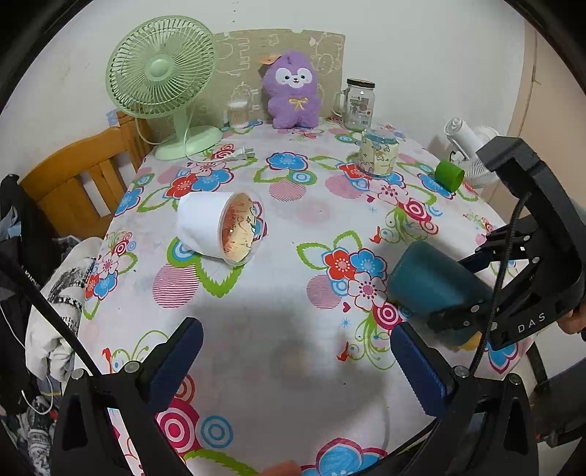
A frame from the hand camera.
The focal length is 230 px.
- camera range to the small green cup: 32.7 cm
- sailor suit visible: NO
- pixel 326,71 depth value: 48.1 cm
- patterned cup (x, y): 377,153
